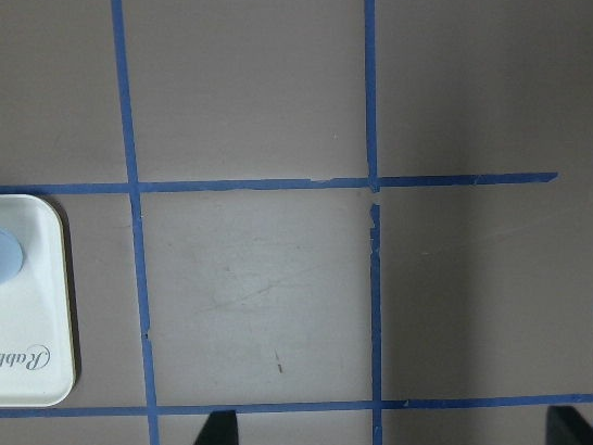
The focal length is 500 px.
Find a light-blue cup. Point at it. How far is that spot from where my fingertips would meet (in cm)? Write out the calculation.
Where the fingertips would meet: at (389, 418), depth ≈ 16.0 cm
Light-blue cup: at (11, 251), depth ≈ 49.6 cm
Forward = object depth - fingertip depth = 49.6 - 16.0 = 33.6 cm
Right of the fingertips ≈ -34.8 cm
Down from the fingertips ≈ -4.4 cm
Straight-line distance = √(forward² + right² + down²) = √(33.6² + (-34.8)² + (-4.4)²) = 48.6 cm
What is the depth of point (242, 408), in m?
0.543
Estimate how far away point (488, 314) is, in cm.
53.0
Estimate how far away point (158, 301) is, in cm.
52.4
